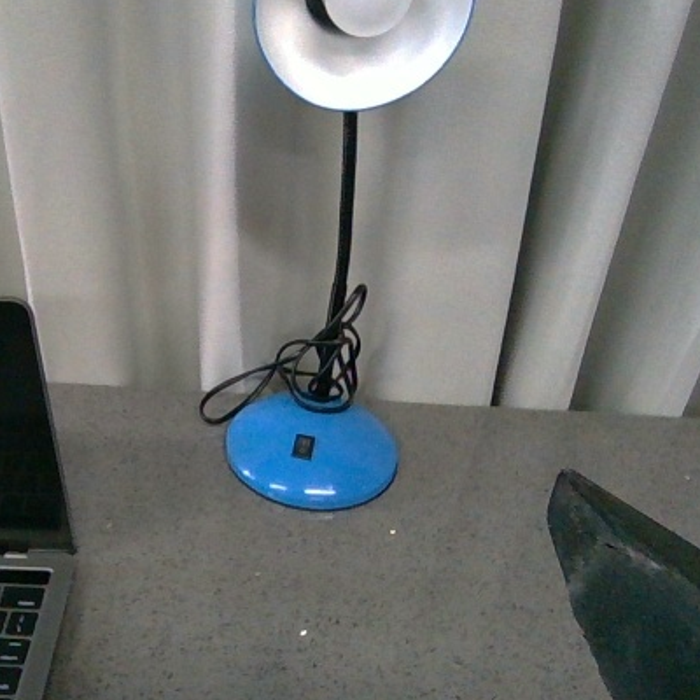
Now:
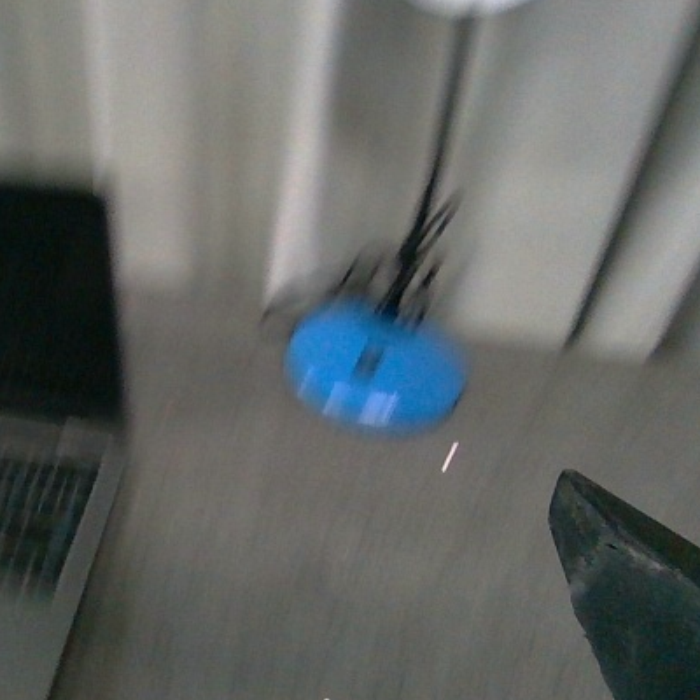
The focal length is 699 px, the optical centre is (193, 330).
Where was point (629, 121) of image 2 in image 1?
[506, 201]
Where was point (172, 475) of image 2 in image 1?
[123, 582]
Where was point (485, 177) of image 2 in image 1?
[389, 261]
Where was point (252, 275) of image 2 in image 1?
[184, 376]
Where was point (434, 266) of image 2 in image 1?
[355, 348]
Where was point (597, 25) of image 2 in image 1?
[463, 121]
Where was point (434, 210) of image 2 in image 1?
[348, 298]
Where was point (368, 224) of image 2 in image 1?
[289, 315]
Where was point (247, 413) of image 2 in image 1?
[193, 511]
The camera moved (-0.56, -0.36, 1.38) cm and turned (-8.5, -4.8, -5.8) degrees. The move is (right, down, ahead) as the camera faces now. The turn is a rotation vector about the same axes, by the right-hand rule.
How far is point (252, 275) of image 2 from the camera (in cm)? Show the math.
Same point in image 1: (184, 376)
Lens distortion: small
Corrected for the turn = (184, 376) rotated by (8.5, 4.8, 5.8) degrees = (243, 274)
Shift in x = 243 - 252 = -9 px, too small to triangulate
Depth by eye ≈ 65.0 cm
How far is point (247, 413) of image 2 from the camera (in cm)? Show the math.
Same point in image 1: (193, 511)
Lens distortion: small
Corrected for the turn = (193, 511) rotated by (8.5, 4.8, 5.8) degrees = (238, 406)
Shift in x = 238 - 247 = -9 px, too small to triangulate
Depth by eye ≈ 50.6 cm
